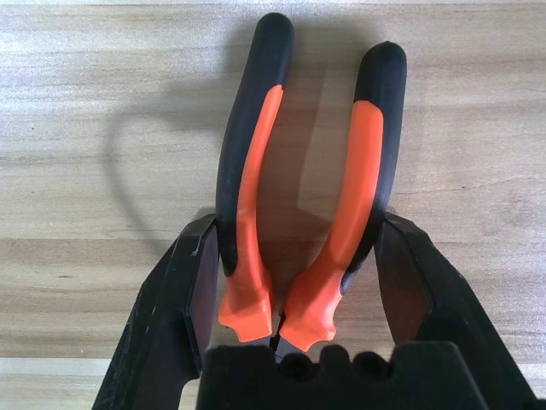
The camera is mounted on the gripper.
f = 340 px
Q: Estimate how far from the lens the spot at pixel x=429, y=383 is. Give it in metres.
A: That's 0.055 m.
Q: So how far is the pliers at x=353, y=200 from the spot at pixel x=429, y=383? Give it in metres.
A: My estimate is 0.057 m.
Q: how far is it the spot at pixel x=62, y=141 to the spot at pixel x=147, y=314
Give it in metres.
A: It comes to 0.074 m.
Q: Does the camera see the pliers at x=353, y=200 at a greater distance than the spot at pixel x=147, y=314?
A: Yep.
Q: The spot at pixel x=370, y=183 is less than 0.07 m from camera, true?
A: Nope.
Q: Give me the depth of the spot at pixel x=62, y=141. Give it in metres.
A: About 0.114 m from the camera.
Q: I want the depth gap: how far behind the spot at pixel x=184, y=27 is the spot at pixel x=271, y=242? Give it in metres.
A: Depth difference is 0.021 m.
